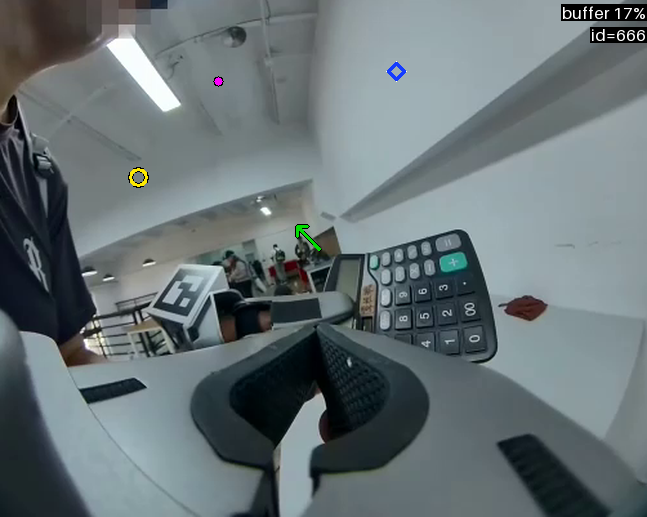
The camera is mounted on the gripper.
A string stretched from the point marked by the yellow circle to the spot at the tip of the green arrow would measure 3.51 meters.
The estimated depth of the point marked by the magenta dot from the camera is 1.28 meters.
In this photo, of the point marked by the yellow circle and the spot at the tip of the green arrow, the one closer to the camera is the point marked by the yellow circle.
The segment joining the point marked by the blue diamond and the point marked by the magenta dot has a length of 1.79 meters.
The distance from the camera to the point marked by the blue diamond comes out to 0.58 meters.
